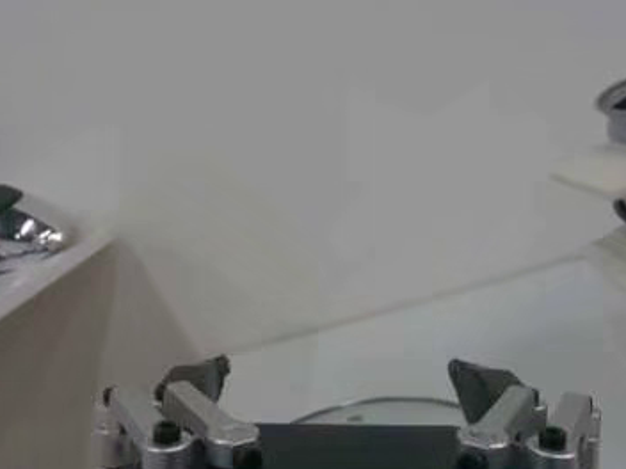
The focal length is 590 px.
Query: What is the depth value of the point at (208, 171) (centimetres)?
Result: In this image, the depth of the point at (208, 171) is roughly 72.1 centimeters.
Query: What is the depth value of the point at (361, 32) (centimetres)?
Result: In this image, the depth of the point at (361, 32) is roughly 66.4 centimeters.
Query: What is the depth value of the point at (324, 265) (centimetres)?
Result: In this image, the depth of the point at (324, 265) is roughly 74.1 centimeters.
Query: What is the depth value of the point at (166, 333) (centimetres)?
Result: In this image, the depth of the point at (166, 333) is roughly 78.6 centimeters.
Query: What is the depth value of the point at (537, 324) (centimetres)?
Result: In this image, the depth of the point at (537, 324) is roughly 59.6 centimeters.
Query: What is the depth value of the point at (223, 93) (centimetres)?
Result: In this image, the depth of the point at (223, 93) is roughly 69.5 centimeters.
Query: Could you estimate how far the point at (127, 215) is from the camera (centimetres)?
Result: The point at (127, 215) appears at a camera distance of 74.5 centimeters.
